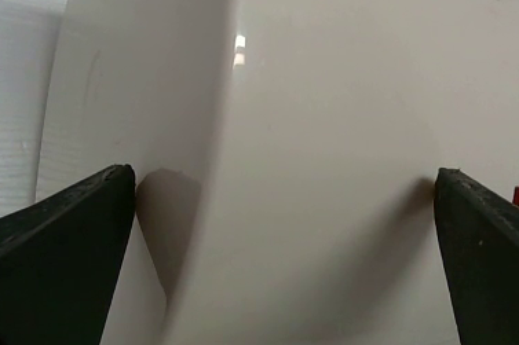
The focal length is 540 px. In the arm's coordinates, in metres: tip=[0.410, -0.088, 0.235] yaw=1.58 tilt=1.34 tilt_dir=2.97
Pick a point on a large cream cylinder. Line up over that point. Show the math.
Large cream cylinder: pixel (339, 101)
Spot straight below the gripper: (281, 180)
Error right in the picture ≈ -0.003 m
Error up in the picture ≈ 0.013 m
Picture right, in the arm's axes = (cos(yaw), sin(yaw)) = (cos(1.58), sin(1.58)) = (-0.009, 1.000)
Picture up, in the arm's axes = (-sin(yaw), cos(yaw)) = (-1.000, -0.009)
Move = error right × picture right + error up × picture up = -0.003 × (-0.009, 1.000) + 0.013 × (-1.000, -0.009) = (-0.013, -0.003) m
Goal = tip + move = (0.410, -0.088) + (-0.013, -0.003) = (0.397, -0.091) m
Distance to move = √((-0.013)² + (-0.003)²) = 0.013 m
Already lined up (within 0.02 m)? 0.013 < 0.02, so yes
